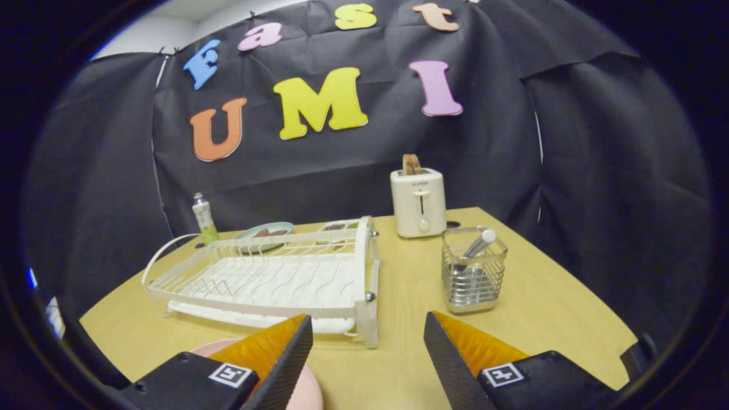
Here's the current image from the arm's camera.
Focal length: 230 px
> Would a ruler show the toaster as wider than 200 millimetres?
Nope
